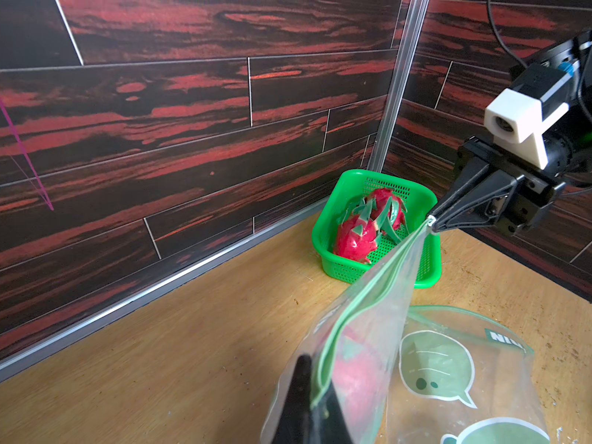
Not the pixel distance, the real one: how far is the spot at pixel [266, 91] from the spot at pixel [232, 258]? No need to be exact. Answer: 14 inches
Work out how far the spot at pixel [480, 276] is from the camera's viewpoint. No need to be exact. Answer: 23 inches
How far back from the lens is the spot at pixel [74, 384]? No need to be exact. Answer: 15 inches
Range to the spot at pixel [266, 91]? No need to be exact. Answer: 19 inches
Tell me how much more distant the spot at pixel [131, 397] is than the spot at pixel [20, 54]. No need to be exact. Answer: 4 inches
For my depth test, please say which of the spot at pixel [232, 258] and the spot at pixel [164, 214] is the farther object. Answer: The spot at pixel [232, 258]
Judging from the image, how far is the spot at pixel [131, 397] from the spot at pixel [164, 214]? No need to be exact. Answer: 11 inches
